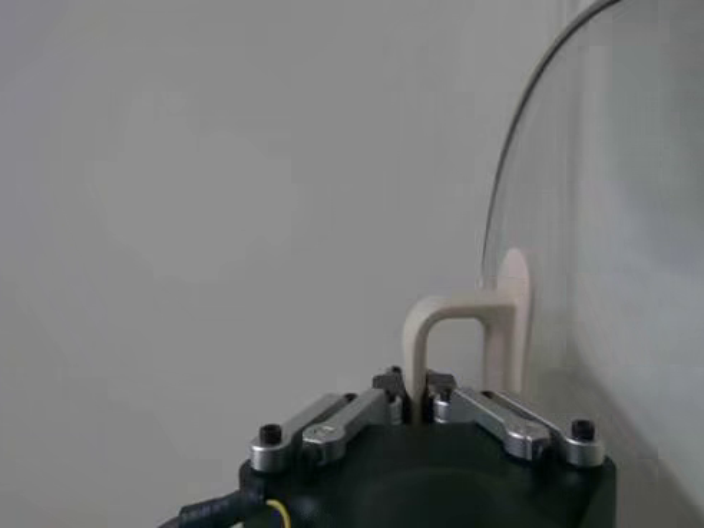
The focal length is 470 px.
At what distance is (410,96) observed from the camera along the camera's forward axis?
57.3cm

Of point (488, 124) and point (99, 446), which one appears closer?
point (488, 124)

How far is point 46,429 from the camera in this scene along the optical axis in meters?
0.716

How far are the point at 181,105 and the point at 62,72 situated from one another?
0.495ft

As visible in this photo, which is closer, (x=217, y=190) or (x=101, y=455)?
(x=217, y=190)

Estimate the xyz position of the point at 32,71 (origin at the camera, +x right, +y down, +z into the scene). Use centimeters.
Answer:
(-39.3, -23.8, 60.9)

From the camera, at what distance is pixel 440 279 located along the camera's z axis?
0.625 m

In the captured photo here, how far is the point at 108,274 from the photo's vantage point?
0.662 m

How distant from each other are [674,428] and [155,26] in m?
0.683

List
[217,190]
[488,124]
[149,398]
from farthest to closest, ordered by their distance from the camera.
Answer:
[149,398], [217,190], [488,124]

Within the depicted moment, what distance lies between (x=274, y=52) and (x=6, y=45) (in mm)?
329

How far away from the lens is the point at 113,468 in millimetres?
711

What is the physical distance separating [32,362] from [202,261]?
0.297 m

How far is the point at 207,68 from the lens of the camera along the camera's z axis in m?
0.587

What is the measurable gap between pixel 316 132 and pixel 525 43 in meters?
0.273

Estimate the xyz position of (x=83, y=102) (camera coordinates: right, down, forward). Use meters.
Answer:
(-0.333, -0.201, 0.612)

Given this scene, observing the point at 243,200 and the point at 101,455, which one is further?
the point at 101,455

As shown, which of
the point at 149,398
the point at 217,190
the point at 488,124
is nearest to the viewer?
the point at 488,124

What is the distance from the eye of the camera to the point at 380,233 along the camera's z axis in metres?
0.617

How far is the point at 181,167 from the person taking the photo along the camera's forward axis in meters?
0.620

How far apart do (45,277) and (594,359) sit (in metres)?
0.715

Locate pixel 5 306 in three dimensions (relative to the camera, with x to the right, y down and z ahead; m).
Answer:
(-0.479, 0.059, 0.684)

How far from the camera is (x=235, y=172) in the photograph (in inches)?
24.21
